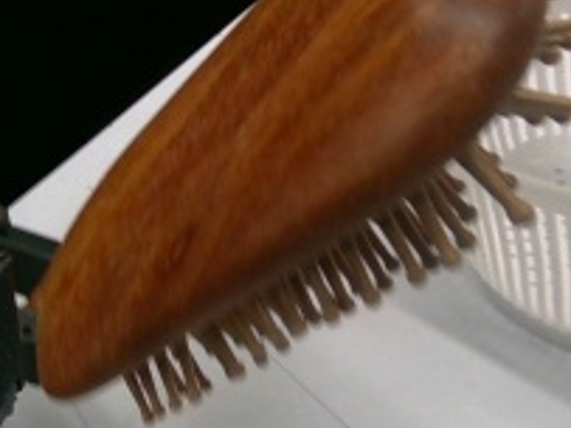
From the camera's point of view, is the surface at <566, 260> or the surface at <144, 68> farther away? the surface at <144, 68>
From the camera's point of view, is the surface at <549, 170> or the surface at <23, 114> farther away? the surface at <23, 114>
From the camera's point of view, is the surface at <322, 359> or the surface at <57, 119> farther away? the surface at <57, 119>
